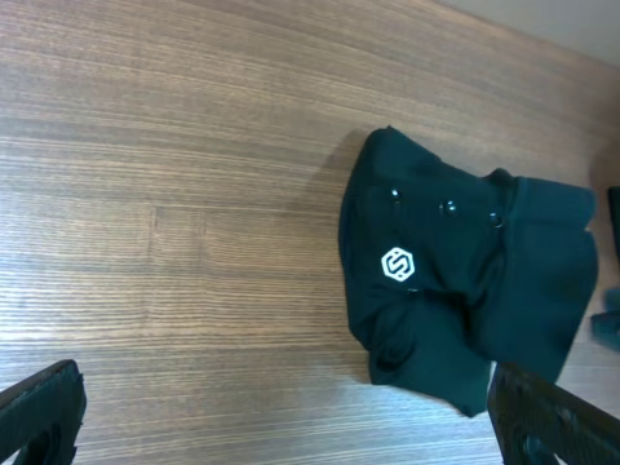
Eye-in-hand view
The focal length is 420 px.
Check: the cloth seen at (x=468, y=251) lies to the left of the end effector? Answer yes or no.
No
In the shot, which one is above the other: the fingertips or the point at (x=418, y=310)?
The point at (x=418, y=310)
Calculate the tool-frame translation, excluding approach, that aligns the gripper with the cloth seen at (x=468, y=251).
Right 132mm; down 76mm
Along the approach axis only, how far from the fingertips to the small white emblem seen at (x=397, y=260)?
203mm
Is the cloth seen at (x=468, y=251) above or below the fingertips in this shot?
Above
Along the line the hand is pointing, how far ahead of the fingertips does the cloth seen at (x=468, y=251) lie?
201mm
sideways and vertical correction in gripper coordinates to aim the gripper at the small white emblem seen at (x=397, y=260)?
Right 80mm; down 84mm
